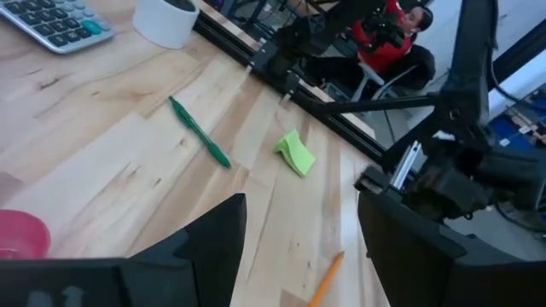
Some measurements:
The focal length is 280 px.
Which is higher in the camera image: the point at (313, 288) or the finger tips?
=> the finger tips
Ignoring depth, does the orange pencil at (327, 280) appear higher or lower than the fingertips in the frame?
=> lower
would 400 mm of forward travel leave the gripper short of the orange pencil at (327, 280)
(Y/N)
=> N
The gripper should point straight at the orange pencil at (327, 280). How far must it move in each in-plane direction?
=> right 57 mm; down 221 mm
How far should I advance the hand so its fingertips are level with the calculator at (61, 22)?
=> about 304 mm
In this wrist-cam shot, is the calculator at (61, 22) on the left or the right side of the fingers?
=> left
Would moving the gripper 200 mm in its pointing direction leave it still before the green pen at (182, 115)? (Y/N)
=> Y
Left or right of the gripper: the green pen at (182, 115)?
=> left
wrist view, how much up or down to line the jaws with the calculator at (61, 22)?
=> up 99 mm
